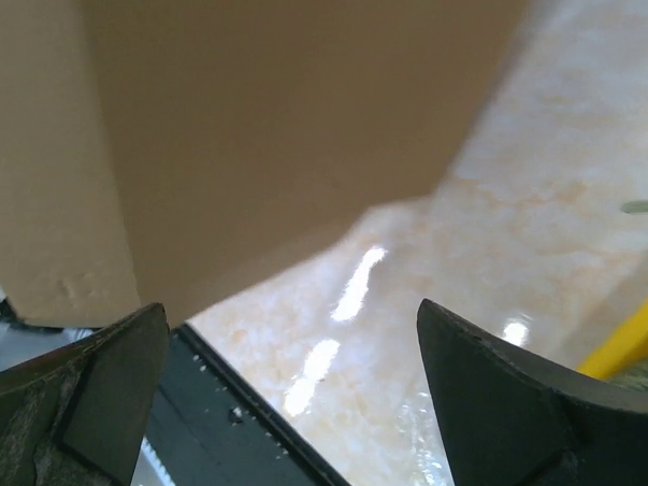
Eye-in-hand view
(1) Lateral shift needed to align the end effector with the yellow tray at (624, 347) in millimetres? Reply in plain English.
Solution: I need to move sideways to line up with the yellow tray, and the move is 133 mm to the right.
